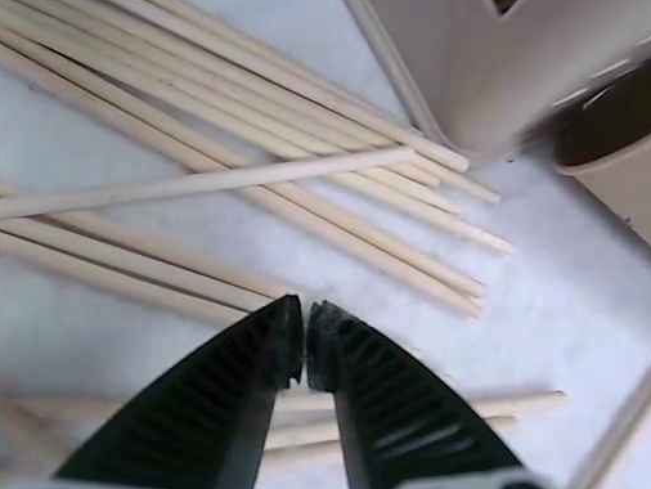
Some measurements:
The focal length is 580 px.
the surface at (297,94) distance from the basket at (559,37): 3.3 inches
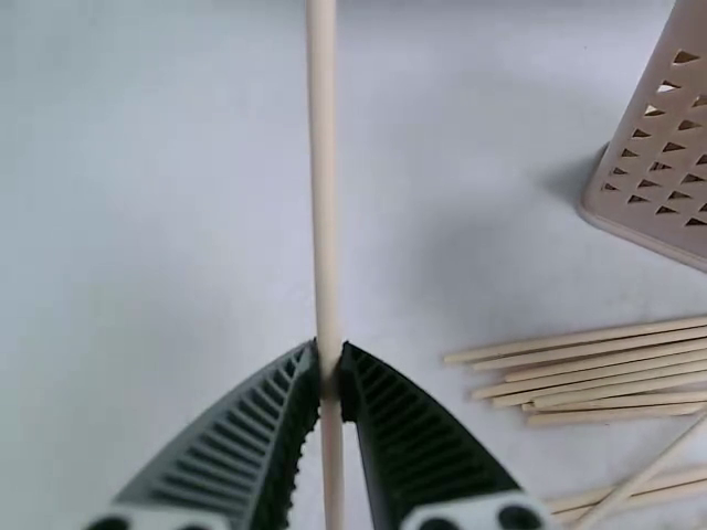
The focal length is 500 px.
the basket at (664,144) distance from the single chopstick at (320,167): 7.7 inches
